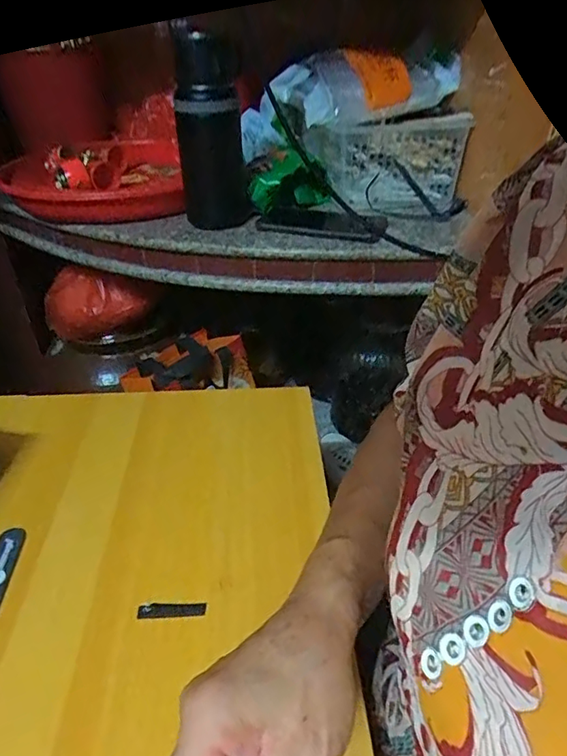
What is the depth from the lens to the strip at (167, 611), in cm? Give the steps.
Opposite edges: (136, 612), (206, 610)
Real size across the view: about 4.6 cm
Size in pixels = sqrt((206 - 136)^2 + (612 - 610)^2) = 70 px
Focal length: about 530 px
Depth = focal length * real size / size in pixels = 530 * 4.6 / 70 = 34.8 cm
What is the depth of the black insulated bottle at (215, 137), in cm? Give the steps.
Opposite edges: (184, 19), (209, 230)
Real size across the view: about 26.9 cm
Size in pixels = sqrt((209 - 184)^2 + (230 - 19)^2) = 212 px
Depth = focal length * real size / size in pixels = 530 * 26.9 / 212 = 67.2 cm
